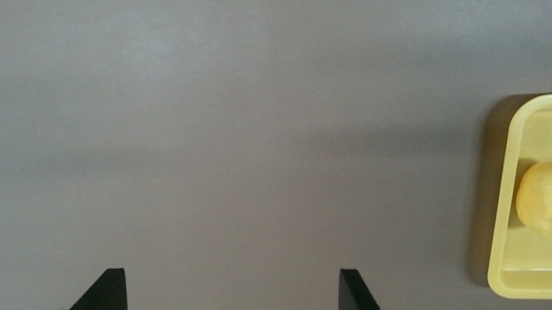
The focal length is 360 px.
fingers to the small oblong yellow-orange potato located at (534, 194) how far
(Unit: cm)
Answer: 41.5 cm
